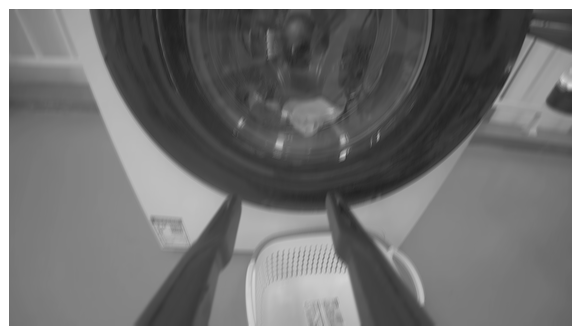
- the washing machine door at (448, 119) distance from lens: 27.9 cm
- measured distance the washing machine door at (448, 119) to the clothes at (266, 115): 28.1 cm
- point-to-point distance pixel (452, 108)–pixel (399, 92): 7.1 cm
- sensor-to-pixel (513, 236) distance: 65.2 cm
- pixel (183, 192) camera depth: 39.6 cm
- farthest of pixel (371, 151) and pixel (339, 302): pixel (339, 302)
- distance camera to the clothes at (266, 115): 40.2 cm
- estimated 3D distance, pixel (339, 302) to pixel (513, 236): 64.3 cm
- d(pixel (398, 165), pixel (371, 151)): 4.3 cm
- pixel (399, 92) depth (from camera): 30.8 cm
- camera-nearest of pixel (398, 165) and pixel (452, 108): pixel (452, 108)
